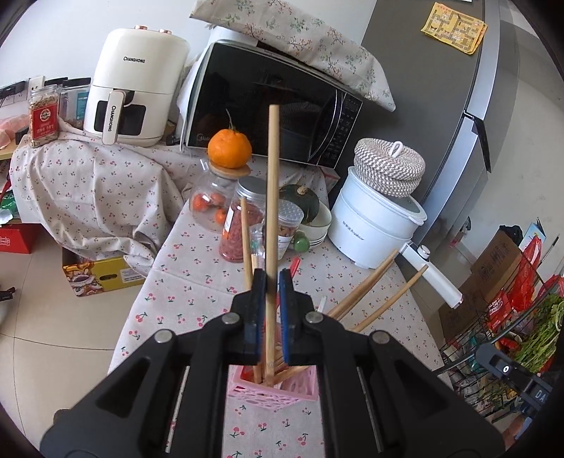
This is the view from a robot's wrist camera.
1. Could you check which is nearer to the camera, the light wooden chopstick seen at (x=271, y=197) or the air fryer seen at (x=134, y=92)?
The light wooden chopstick.
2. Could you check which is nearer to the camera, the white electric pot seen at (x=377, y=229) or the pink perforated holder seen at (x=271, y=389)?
The pink perforated holder.
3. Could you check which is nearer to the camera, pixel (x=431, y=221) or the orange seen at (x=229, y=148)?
The orange seen at (x=229, y=148).
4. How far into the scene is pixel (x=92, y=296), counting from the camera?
0.463 m.
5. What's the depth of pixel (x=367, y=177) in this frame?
0.413 m.
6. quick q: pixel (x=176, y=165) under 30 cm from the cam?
Nope.
